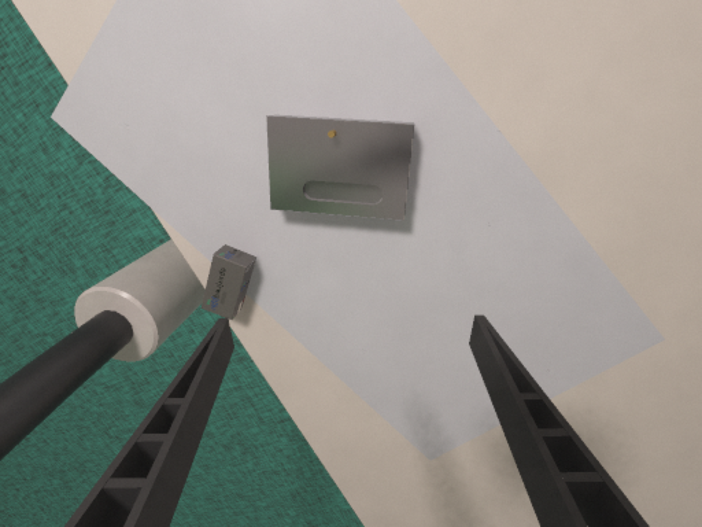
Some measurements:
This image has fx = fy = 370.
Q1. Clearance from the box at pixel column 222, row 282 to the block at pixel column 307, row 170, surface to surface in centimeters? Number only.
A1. 5.8

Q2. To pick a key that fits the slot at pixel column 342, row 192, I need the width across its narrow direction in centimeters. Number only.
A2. 1.6

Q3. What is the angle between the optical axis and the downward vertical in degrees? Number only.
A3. 25

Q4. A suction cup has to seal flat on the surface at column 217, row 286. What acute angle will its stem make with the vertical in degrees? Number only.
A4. 0

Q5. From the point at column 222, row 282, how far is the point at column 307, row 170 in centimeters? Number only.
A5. 12.9

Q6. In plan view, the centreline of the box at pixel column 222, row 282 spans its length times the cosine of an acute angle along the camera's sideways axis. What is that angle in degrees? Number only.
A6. 69

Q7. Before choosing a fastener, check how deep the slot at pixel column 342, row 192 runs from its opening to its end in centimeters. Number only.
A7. 0.6

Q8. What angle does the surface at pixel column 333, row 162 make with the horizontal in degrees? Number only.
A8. 0

